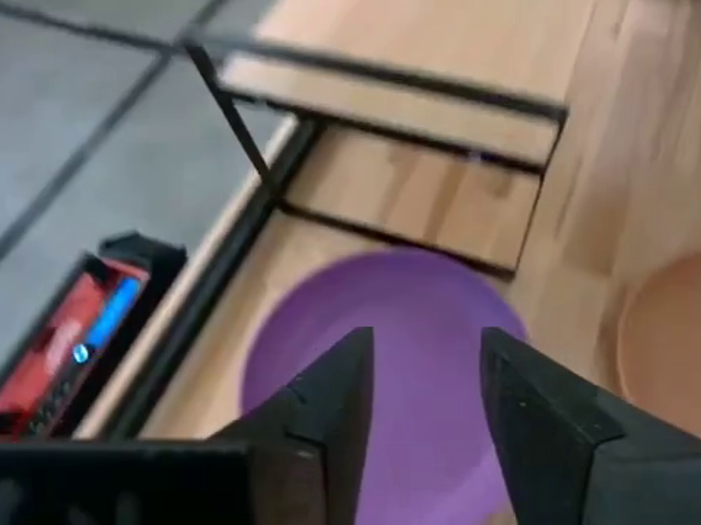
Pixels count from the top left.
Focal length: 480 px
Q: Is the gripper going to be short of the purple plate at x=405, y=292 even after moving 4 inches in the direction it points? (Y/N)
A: Y
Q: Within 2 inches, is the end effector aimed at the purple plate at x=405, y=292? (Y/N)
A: N
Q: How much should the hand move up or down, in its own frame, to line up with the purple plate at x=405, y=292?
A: down 3.3 inches
